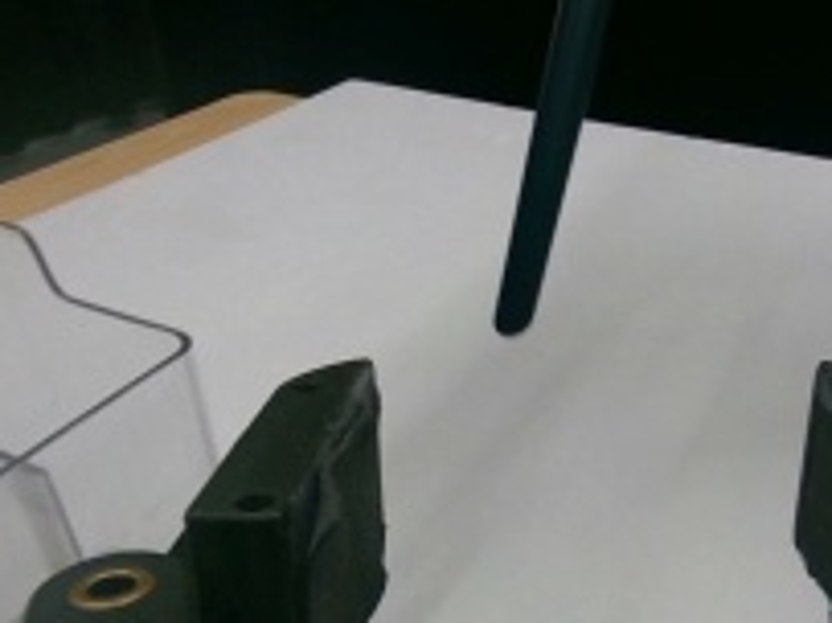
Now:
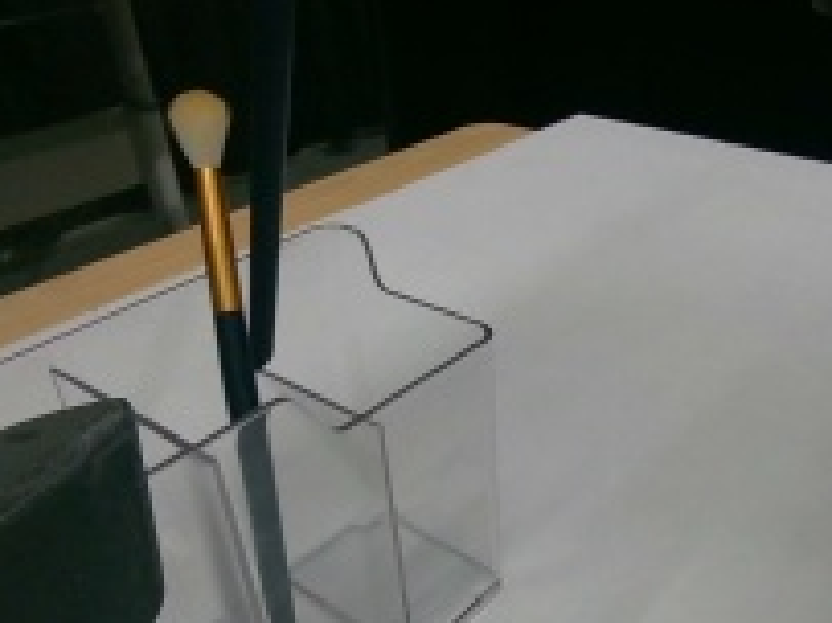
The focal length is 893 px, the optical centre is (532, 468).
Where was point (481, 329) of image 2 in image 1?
[177, 339]
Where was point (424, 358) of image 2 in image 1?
[121, 376]
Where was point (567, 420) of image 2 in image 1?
hidden
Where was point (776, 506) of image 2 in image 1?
[559, 496]
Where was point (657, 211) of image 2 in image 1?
[434, 181]
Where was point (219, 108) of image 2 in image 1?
out of view
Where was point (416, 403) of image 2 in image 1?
[91, 438]
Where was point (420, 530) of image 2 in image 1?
hidden
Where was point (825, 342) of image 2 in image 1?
[607, 313]
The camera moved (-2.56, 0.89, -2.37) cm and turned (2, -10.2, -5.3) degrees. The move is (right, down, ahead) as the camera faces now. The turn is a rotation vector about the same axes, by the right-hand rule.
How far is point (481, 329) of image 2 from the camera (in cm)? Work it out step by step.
Match in image 1: (177, 339)
Lens distortion: small
Corrected for the turn = (177, 339) rotated by (-2, 10.2, 5.3) degrees = (363, 353)
Parallax in x = 363 - 481 = -118 px
Pixels from centre = 363 - 532 = -169 px
Depth = (focal length * move right - pixels from centre * move ahead) / parallax = (893 * (-2.56) - (-169) * (-2.37)) / (-118) = (-2286.08 - 400.53) / (-118) = -2686.61 / (-118) = 22.8 cm
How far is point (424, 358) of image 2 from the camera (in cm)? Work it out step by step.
Match in image 1: (121, 376)
Lens distortion: small
Corrected for the turn = (121, 376) rotated by (-2, 10.2, 5.3) degrees = (310, 384)
Parallax in x = 310 - 424 = -114 px
Pixels from centre = 310 - 532 = -222 px
Depth = (focal length * move right - pixels from centre * move ahead) / parallax = (893 * (-2.56) - (-222) * (-2.37)) / (-114) = (-2286.08 - 526.14) / (-114) = -2812.22 / (-114) = 24.7 cm
